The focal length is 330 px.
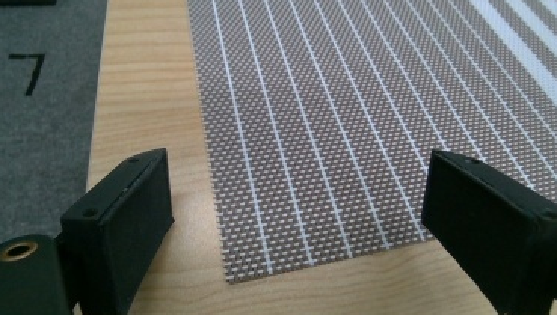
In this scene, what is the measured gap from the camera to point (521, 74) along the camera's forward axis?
0.155 metres

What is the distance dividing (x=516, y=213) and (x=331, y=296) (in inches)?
2.11

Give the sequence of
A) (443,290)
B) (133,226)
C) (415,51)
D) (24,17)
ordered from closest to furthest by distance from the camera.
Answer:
(133,226), (443,290), (415,51), (24,17)

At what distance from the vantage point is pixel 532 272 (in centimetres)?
6.4

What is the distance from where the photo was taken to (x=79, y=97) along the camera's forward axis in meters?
0.853

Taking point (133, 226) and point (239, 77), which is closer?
point (133, 226)

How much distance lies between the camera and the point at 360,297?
9.8cm

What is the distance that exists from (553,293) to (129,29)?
16.2cm

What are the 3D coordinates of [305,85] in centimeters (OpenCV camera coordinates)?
(1.1, -3.0, 13.6)

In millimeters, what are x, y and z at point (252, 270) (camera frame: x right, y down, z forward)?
(-8, 34, 98)

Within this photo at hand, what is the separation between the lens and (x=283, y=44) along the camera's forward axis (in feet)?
0.478

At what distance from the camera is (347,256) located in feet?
0.338

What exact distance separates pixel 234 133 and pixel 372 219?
0.057 meters

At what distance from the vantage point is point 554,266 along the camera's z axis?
0.063m

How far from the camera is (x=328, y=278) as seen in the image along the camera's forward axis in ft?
0.326

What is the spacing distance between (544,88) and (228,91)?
144mm

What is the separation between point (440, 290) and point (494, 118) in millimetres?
80

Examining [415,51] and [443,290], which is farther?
[415,51]

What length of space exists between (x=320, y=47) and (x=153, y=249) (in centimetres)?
11.1

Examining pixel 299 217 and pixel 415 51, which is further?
pixel 415 51

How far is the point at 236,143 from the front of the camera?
0.387 feet

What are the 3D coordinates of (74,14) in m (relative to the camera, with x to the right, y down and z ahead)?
(-0.647, -0.455, 1.002)

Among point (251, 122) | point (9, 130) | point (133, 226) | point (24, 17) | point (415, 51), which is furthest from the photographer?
point (24, 17)
